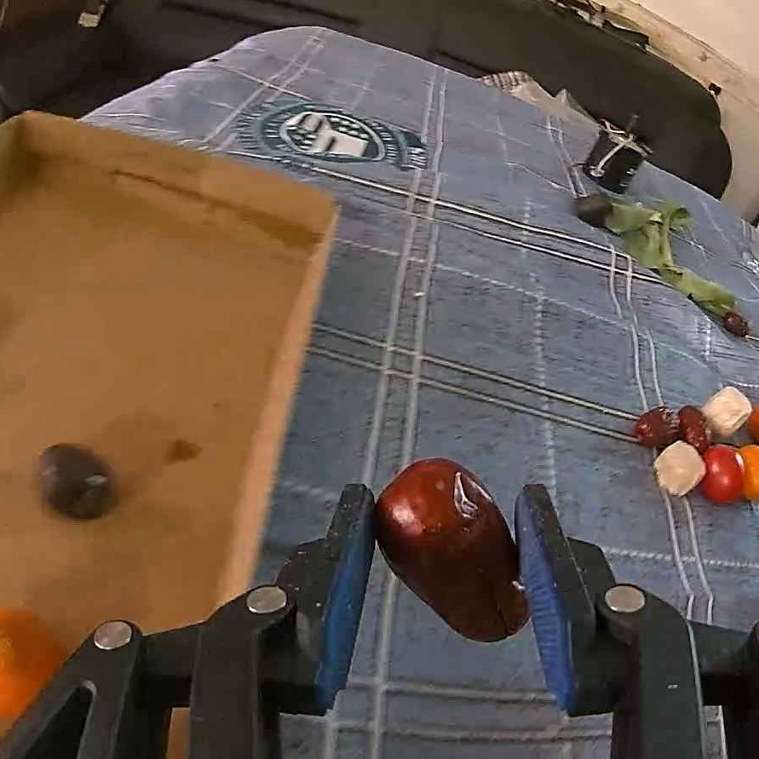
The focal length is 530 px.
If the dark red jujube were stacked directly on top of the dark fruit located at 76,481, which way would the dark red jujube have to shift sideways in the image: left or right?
left

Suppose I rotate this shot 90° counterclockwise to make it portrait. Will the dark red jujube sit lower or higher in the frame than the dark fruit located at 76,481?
higher

